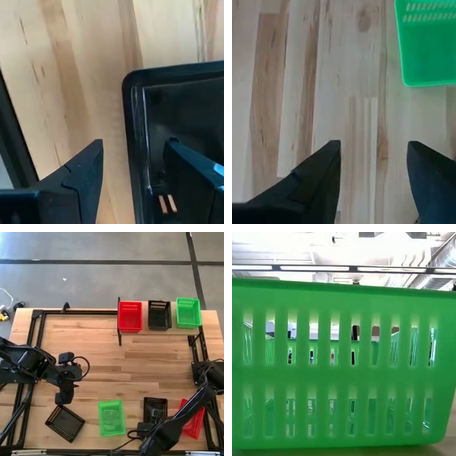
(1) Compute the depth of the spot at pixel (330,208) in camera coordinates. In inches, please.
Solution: 3.2in
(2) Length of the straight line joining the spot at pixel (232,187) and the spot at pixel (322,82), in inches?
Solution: 7.4in
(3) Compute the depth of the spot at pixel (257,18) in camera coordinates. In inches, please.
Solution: 14.7in
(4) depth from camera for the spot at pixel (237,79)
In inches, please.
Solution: 14.4in
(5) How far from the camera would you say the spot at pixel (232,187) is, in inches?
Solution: 13.9in
